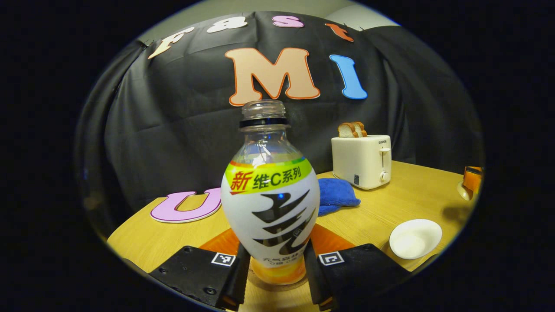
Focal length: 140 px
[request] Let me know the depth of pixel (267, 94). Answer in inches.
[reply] Roughly 20 in.
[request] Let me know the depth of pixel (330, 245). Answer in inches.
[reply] Roughly 3 in.
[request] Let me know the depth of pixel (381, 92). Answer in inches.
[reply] Roughly 24 in.
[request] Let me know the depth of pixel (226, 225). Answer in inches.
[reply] Roughly 11 in.
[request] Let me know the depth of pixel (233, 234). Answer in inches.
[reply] Roughly 4 in.
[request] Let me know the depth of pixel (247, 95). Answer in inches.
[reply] Roughly 20 in.
